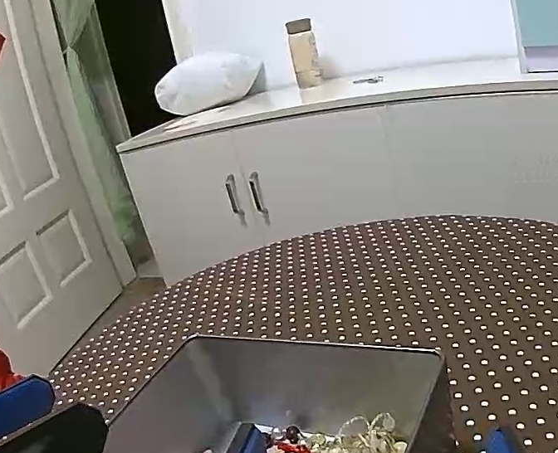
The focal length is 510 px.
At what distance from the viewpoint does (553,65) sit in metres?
0.86

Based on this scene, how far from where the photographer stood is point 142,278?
2527 millimetres

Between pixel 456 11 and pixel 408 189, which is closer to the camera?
pixel 408 189

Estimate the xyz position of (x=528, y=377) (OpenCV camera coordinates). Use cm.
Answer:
(14.0, 8.4, 25.6)

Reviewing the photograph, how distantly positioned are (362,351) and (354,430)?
0.172ft

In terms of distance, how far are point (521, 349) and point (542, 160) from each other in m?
0.69

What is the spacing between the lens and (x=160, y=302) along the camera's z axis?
490 millimetres

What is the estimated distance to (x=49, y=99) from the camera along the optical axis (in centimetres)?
209.2

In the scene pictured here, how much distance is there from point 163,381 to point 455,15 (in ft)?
4.24

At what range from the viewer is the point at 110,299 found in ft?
7.75

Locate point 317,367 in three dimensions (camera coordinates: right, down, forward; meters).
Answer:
(0.018, 0.068, 0.240)

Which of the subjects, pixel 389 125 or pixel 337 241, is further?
pixel 389 125

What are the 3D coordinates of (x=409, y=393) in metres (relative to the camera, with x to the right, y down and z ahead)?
(0.058, 0.075, 0.218)

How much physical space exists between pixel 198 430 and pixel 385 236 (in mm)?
284

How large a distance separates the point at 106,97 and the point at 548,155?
219.4 centimetres

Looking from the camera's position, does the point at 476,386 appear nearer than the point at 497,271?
Yes

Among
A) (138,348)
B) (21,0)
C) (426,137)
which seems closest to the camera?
(138,348)

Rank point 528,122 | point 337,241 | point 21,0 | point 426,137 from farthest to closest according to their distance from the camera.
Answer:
1. point 21,0
2. point 426,137
3. point 528,122
4. point 337,241

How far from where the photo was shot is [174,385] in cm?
25.9

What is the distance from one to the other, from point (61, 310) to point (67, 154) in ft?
2.27

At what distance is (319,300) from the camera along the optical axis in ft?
1.34

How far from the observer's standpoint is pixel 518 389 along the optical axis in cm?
25.1

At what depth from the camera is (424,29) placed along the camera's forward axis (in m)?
1.30
